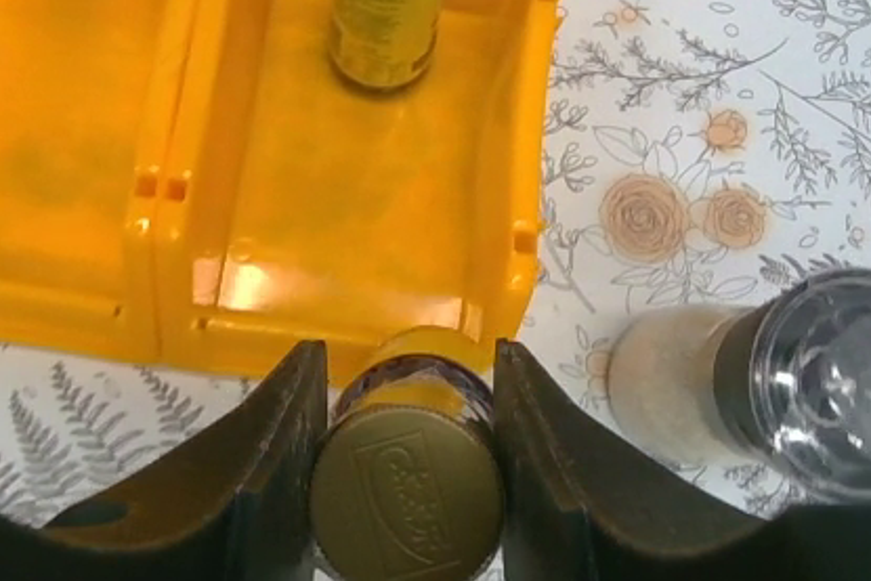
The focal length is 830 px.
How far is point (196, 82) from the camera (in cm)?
26.6
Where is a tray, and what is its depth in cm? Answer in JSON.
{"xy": [338, 214], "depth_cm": 34.0}
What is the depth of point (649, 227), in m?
0.354
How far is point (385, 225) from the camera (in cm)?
34.2
